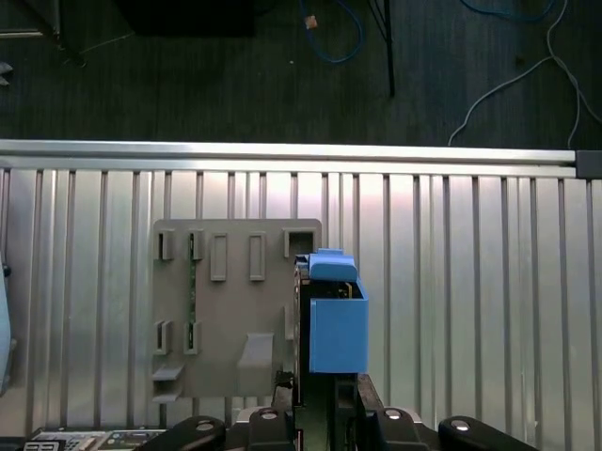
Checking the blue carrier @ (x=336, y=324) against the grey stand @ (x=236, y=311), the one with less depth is the blue carrier.
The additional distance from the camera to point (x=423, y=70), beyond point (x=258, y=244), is 89.8 centimeters.
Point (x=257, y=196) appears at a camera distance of 47.1 centimeters.
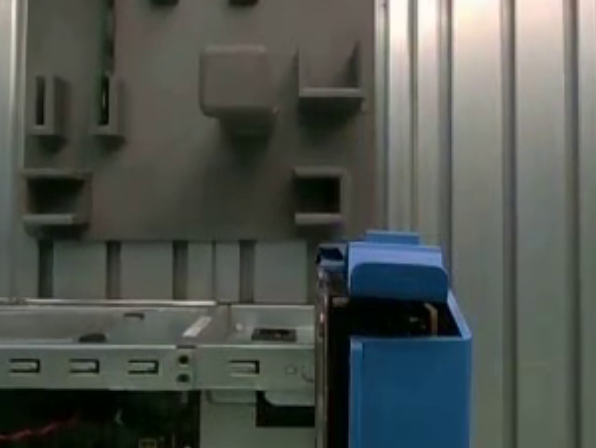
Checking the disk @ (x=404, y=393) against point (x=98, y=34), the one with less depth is the disk @ (x=404, y=393).
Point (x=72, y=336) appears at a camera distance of 32.6 centimeters.
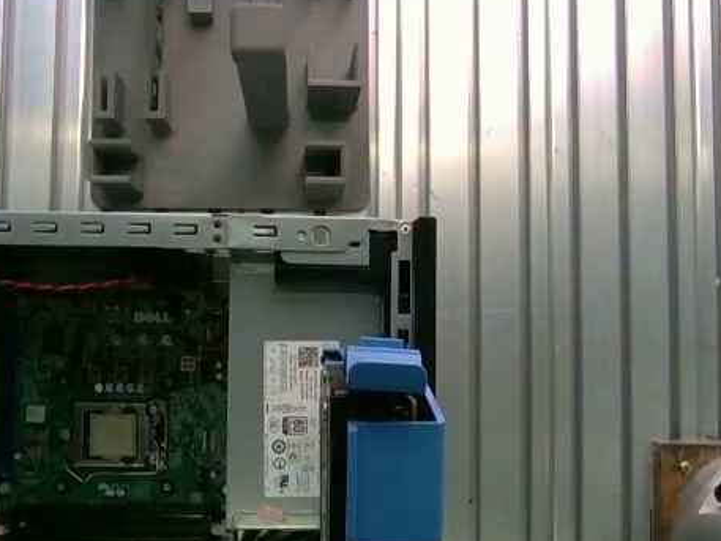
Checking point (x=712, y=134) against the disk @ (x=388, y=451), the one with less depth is the disk @ (x=388, y=451).
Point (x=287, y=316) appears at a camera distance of 31.1 centimeters.
